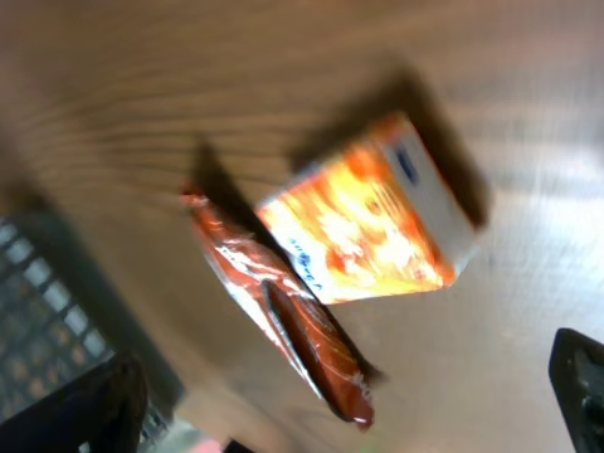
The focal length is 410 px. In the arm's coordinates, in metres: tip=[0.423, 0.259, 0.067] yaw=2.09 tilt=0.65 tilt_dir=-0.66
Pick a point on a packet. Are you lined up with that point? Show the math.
Packet: pixel (369, 225)
Going straight down, the gripper lands at: (422, 263)
Offset right in the picture ≈ -0.018 m
Offset up in the picture ≈ 0.007 m
Picture right, in the arm's axes = (cos(yaw), sin(yaw)) = (cos(2.09), sin(2.09)) = (-0.496, 0.868)
Picture up, in the arm's axes = (-sin(yaw), cos(yaw)) = (-0.868, -0.496)
Move = offset right × picture right + offset up × picture up = -0.018 × (-0.496, 0.868) + 0.007 × (-0.868, -0.496) = (0.003, -0.019) m
Goal = tip + move = (0.423, 0.259) + (0.003, -0.019) = (0.426, 0.240) m
Distance to move = √(0.003² + (-0.019)²) = 0.019 m
Lined up (within 0.02 m)? 0.019 < 0.02, so yes
